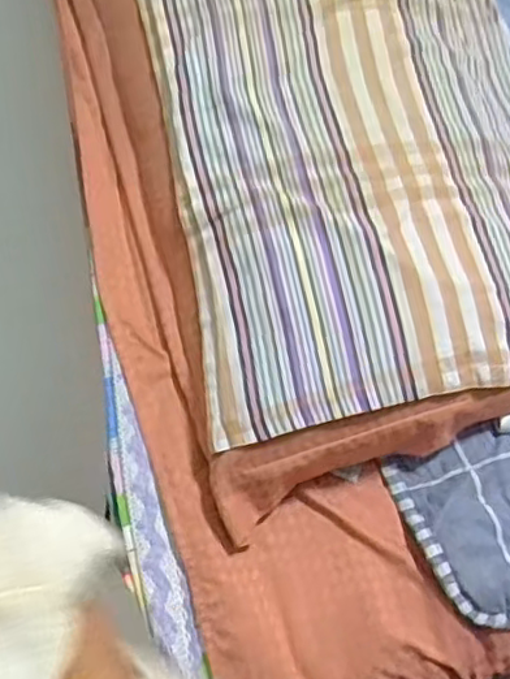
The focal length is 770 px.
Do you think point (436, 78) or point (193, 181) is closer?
point (193, 181)

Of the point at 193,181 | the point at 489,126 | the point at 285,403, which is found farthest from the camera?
the point at 489,126

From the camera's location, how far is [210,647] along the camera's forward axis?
0.72 meters

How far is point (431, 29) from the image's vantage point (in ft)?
3.02

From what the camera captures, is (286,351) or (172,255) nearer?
(286,351)

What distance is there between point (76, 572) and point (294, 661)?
0.42 meters

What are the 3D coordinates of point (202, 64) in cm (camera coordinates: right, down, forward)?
(-5.4, -29.0, 84.5)

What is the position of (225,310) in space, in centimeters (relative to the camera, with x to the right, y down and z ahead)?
(-2.8, -2.8, 76.8)

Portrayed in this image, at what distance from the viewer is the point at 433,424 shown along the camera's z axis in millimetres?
757

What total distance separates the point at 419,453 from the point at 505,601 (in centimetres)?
16.7

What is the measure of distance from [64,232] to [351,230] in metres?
0.29

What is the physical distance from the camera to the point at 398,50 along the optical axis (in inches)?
35.07

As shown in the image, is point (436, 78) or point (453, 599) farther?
point (436, 78)

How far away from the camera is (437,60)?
2.971ft

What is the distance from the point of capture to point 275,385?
2.392 ft

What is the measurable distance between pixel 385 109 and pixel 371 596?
0.52m

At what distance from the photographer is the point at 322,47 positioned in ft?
2.83

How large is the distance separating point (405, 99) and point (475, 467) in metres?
0.41

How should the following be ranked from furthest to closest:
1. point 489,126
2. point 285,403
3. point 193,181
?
1. point 489,126
2. point 193,181
3. point 285,403

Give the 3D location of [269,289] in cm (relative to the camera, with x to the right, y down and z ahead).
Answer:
(1.6, -4.8, 76.1)

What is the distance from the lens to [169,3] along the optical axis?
87.8cm

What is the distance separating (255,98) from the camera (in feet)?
2.74

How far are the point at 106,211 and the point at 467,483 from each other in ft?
1.64
